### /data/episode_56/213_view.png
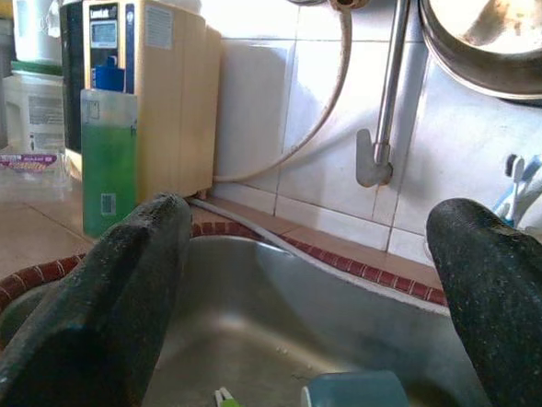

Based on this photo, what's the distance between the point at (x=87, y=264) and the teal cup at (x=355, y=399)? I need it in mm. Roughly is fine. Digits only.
372

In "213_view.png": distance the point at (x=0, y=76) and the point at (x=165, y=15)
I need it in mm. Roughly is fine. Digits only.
553

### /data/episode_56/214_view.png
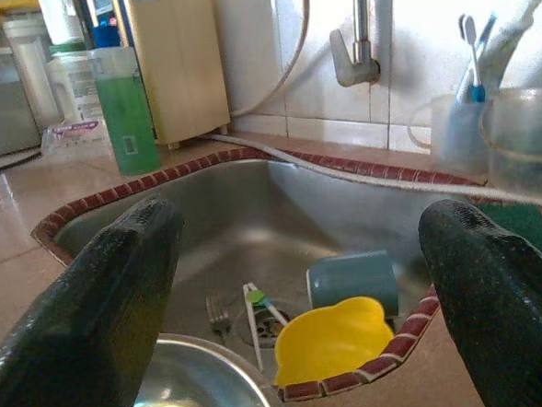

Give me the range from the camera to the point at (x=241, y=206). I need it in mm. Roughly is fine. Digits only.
615

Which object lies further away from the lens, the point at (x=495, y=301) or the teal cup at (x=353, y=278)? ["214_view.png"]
teal cup at (x=353, y=278)

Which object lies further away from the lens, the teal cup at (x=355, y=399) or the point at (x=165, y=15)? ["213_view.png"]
point at (x=165, y=15)

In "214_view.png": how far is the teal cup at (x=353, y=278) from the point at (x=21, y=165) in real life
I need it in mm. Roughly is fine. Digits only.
642

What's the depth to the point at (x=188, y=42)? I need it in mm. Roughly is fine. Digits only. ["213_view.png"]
528

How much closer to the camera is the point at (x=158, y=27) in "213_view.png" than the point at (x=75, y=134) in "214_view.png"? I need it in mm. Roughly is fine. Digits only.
201

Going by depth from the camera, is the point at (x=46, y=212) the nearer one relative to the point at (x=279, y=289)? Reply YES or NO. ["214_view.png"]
YES

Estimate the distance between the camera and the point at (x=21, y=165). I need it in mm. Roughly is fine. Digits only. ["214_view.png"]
691

